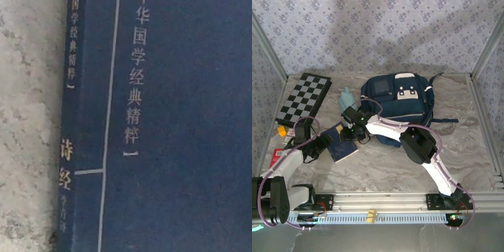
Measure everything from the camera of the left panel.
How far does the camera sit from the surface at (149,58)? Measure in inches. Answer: 4.4 inches
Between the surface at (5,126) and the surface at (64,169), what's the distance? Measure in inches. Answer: 0.7 inches
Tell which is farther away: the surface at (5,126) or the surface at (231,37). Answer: The surface at (231,37)
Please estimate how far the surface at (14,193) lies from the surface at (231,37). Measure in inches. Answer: 3.0 inches
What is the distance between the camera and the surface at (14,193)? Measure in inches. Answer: 4.2 inches
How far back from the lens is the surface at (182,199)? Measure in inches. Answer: 5.0 inches
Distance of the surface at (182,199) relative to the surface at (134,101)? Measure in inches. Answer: 1.4 inches
